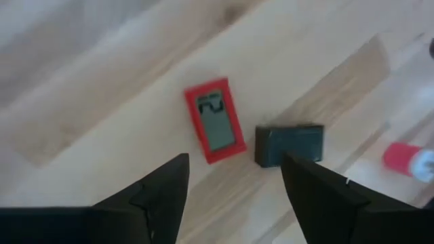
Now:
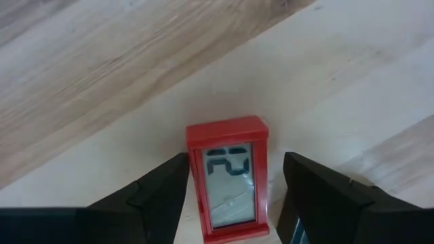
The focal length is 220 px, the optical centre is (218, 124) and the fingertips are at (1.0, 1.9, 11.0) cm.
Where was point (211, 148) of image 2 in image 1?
[199, 95]
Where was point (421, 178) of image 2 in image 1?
[341, 113]
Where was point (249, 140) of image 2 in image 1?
[219, 87]
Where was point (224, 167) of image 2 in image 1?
[209, 108]
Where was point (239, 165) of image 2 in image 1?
[217, 104]
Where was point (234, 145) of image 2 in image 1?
[212, 92]
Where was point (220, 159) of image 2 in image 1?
[205, 103]
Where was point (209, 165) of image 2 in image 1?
[200, 108]
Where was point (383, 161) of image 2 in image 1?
[311, 105]
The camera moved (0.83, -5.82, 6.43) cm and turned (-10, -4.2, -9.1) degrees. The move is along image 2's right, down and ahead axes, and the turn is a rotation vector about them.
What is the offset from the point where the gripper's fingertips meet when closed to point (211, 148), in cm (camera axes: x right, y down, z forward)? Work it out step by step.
In image 1: (199, 95)
Lens distortion: small
Without the rotation = (199, 95) rotated by (10, 4.2, 9.1) degrees = (223, 53)
Parallax in y = 53 − 148 = -95 px
Pixels from centre = 53 − 124 = -71 px
Depth = (focal length × move down − pixels from centre × move ahead) ÷ parallax = (220 × (-5.82) − (-71) × 6.43) ÷ (-95) = (-1280.4 − (-456.53)) ÷ (-95) = -823.87 ÷ (-95) = 8.7 cm
Right of the camera = (x − centre x) × depth ÷ focal length = (211 − 218) × 8.7 ÷ 220 = -0.3 cm
Down from the camera = (y − centre y) × depth ÷ focal length = (148 − 124) × 8.7 ÷ 220 = 0.9 cm
From the fingertips = (right, down, depth) − fingertips = (-0.3, 0.9, 8.7) − (1.0, 1.9, 11.0) = (-1.3, -1.0, -2.3) cm
Is that point where the fingertips would close? maybe
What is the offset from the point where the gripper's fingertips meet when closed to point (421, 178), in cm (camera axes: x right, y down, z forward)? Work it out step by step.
In image 1: (341, 113)
Lens distortion: small
Without the rotation = (341, 113) rotated by (10, 4.2, 9.1) degrees = (369, 95)
Parallax in y = 95 − 178 = -83 px
Pixels from centre = 95 − 124 = -29 px
Depth = (focal length × move down − pixels from centre × move ahead) ÷ parallax = (220 × (-5.82) − (-29) × 6.43) ÷ (-83) = (-1280.4 − (-186.47)) ÷ (-83) = -1093.93 ÷ (-83) = 13.2 cm
Right of the camera = (x − centre x) × depth ÷ focal length = (421 − 218) × 13.2 ÷ 220 = 12.2 cm
Down from the camera = (y − centre y) × depth ÷ focal length = (178 − 124) × 13.2 ÷ 220 = 3.2 cm
From the fingertips = (right, down, depth) − fingertips = (12.2, 3.2, 13.2) − (1.0, 1.9, 11.0) = (11.2, 1.3, 2.2) cm
Is that point where the fingertips would close? no
